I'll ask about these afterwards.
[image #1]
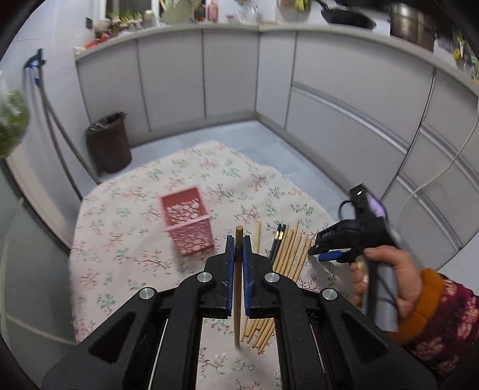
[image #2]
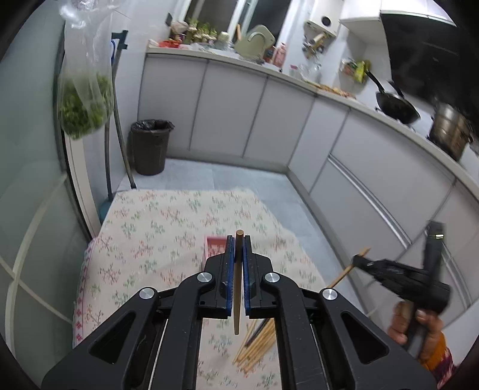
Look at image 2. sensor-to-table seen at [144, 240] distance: 420 millimetres
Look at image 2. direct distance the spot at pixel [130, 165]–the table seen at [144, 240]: 855 millimetres
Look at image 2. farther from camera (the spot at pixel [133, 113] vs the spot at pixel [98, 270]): the spot at pixel [133, 113]
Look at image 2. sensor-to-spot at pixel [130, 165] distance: 1056 millimetres
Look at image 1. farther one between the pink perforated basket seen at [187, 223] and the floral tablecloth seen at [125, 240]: the floral tablecloth
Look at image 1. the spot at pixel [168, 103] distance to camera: 1043 millimetres
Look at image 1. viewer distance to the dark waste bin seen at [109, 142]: 795 millimetres
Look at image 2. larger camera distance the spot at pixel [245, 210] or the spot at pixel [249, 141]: the spot at pixel [249, 141]
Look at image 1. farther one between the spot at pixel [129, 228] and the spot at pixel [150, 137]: the spot at pixel [150, 137]
